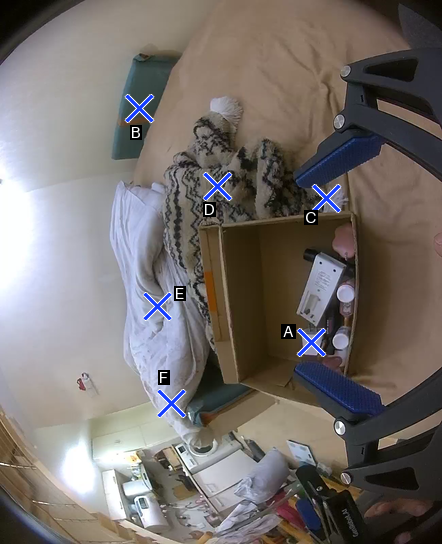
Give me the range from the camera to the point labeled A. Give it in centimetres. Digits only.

33.1

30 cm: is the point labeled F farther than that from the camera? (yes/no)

Yes.

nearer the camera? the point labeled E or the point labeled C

point labeled C

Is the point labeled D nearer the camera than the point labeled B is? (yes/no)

Yes.

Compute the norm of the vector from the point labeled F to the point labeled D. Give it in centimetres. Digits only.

65.1

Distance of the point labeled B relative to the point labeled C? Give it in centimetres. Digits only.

118.8

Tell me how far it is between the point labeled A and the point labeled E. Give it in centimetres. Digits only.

66.8

